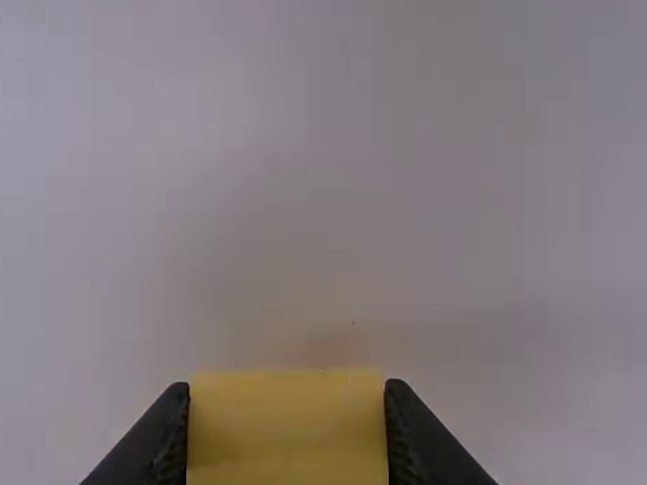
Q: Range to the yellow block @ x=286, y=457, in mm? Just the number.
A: 84
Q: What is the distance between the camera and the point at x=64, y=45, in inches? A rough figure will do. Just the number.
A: 4
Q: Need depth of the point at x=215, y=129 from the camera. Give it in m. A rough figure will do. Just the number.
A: 0.10
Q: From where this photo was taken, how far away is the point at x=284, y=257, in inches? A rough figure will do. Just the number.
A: 4
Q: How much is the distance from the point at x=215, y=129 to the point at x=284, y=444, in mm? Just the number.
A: 56
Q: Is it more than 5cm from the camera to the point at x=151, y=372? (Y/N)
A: Y.
